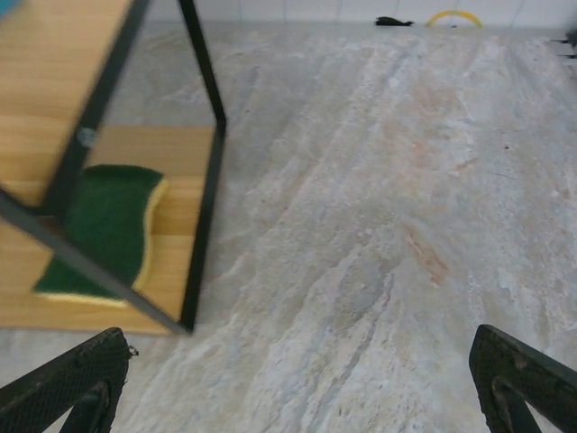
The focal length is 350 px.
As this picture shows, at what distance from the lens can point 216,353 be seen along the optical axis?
0.823 ft

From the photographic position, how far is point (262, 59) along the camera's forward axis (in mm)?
414

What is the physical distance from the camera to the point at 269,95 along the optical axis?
1.256 feet

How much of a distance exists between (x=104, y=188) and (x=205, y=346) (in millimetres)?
146

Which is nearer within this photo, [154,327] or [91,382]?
[91,382]

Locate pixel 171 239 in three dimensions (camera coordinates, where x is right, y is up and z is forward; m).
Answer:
(-0.096, -0.018, 0.283)

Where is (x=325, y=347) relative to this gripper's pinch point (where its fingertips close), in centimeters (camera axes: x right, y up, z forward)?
(2.2, -5.8, 15.6)

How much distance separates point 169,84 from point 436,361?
14.85 inches

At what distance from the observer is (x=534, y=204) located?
0.306 metres

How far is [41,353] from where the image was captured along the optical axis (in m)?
0.253

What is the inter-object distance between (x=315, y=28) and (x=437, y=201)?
0.940ft

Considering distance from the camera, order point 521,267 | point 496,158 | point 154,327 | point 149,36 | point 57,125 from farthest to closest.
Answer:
1. point 149,36
2. point 496,158
3. point 521,267
4. point 154,327
5. point 57,125

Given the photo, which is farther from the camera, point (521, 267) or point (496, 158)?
point (496, 158)

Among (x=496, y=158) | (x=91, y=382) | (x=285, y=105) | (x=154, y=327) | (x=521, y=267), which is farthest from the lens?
(x=285, y=105)

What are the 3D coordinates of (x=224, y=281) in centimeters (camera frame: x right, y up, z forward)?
(-5.3, -5.1, 27.7)

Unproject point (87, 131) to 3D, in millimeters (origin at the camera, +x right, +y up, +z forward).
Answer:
(-75, 31, 127)

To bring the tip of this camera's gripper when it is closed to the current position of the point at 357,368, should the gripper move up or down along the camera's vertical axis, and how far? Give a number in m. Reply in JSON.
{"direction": "down", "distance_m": 0.070}

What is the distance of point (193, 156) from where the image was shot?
0.327m

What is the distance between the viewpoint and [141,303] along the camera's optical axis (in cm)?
17.7

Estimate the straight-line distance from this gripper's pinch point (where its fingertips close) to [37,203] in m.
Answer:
0.091

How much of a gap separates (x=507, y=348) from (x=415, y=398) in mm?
183

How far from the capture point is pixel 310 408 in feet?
0.761

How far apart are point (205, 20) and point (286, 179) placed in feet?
0.995

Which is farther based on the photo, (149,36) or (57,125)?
(149,36)

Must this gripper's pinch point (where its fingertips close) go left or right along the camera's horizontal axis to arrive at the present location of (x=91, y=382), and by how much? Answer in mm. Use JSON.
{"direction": "left", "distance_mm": 48}

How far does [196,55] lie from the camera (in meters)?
0.280

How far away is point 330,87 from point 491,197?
0.199 meters
